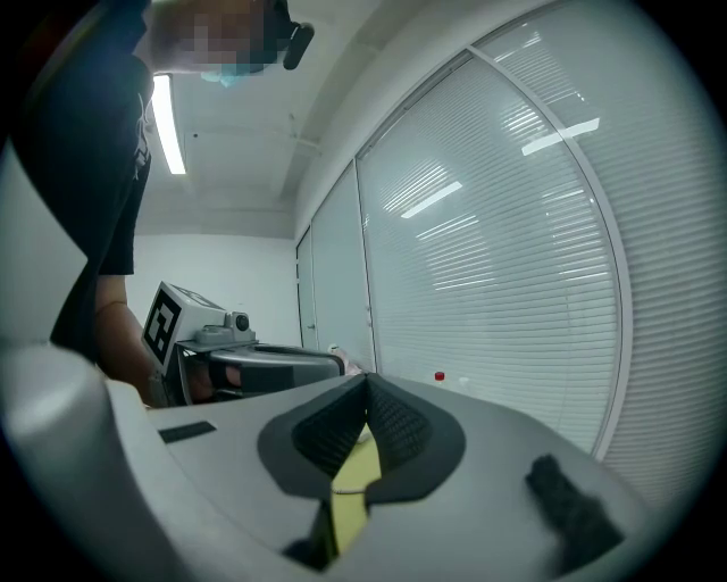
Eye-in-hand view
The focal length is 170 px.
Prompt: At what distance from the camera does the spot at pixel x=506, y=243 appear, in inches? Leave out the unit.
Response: 18.8

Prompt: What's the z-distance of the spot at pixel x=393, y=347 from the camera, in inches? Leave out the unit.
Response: 37.3

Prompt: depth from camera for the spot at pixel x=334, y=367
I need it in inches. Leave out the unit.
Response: 4.6

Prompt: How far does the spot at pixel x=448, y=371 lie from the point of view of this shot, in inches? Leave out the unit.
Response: 26.2

